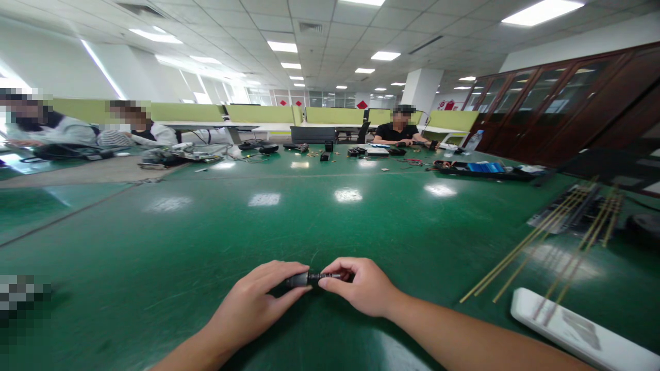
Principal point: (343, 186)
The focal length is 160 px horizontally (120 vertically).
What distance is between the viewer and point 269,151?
109.3cm

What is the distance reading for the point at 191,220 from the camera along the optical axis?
0.445 m

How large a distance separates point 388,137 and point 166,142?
7.323 feet

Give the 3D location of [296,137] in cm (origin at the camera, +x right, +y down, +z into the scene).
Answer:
(-45.5, -63.1, 156.6)

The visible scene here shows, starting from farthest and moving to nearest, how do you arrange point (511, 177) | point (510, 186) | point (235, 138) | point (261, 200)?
point (235, 138)
point (511, 177)
point (510, 186)
point (261, 200)

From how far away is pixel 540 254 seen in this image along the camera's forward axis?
1.139 ft

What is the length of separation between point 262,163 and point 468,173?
113.8cm

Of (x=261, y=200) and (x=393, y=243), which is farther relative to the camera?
(x=261, y=200)

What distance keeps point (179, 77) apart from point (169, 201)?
10.151m

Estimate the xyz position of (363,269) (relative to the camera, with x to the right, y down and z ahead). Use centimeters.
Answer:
(3.2, 17.4, 25.2)

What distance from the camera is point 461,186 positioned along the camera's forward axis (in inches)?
28.01

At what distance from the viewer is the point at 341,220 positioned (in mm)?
470

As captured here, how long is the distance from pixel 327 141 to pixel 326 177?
0.526 m

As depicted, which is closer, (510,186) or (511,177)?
(510,186)

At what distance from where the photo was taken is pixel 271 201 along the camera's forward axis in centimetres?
55.1

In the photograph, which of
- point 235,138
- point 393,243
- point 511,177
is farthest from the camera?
point 235,138

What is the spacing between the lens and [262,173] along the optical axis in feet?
2.605

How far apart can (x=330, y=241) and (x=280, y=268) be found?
163mm

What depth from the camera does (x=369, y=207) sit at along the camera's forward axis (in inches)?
21.14

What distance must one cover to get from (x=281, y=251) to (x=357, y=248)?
6.74 inches

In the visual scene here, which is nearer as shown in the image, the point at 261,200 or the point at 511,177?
the point at 261,200

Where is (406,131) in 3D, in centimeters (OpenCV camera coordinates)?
(66.6, -76.1, 166.5)

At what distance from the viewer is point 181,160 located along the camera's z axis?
884 millimetres
